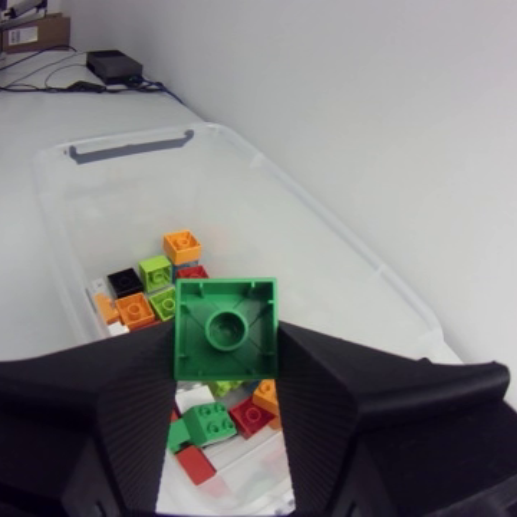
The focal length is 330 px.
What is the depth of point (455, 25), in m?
0.272
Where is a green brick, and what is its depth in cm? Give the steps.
Pixel: (226, 323)
Opposite edges: (225, 279), (225, 379)
Size in the image = 379 - 279 = 100 px
Physical size ≈ 3.1 cm
Depth = focal length * physical size / size in the image = 330 * 3.1 / 100 = 10.2 cm
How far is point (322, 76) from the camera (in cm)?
47.4
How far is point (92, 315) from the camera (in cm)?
13.4
